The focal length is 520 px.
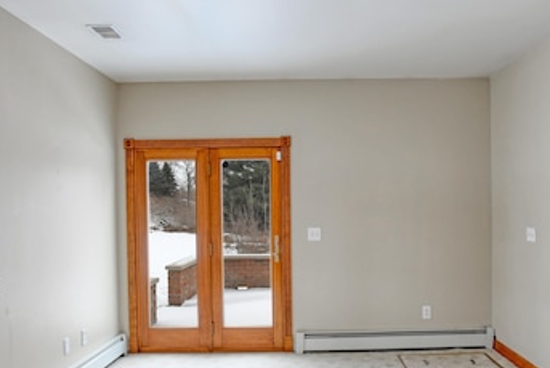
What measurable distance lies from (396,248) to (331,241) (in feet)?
2.13

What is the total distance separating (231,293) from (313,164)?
151 centimetres

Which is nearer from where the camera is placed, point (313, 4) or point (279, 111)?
point (313, 4)

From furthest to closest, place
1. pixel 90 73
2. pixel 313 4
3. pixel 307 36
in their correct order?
1. pixel 90 73
2. pixel 307 36
3. pixel 313 4

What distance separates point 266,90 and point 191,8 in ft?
6.00

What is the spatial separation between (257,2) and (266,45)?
2.70ft

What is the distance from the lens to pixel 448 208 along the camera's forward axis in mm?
4961

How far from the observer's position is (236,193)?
5137 mm

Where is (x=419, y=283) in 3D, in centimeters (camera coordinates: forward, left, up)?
(493, -143, -98)

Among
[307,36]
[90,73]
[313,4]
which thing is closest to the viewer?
[313,4]

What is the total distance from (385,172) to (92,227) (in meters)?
2.75

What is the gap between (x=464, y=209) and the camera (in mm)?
4954

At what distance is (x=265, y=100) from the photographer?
16.9ft

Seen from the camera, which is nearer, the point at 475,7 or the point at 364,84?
the point at 475,7

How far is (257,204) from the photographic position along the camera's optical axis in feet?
16.8

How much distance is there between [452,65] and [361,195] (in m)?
1.44

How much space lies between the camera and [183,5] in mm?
3329

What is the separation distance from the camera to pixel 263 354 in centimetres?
495

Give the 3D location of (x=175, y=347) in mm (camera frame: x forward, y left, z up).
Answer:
(5105, 974, -1628)

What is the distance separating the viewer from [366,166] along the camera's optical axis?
504 centimetres

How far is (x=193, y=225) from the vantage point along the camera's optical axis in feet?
16.9

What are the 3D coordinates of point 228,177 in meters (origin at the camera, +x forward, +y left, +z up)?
(5.16, 0.44, 0.05)

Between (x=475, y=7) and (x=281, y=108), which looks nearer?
(x=475, y=7)
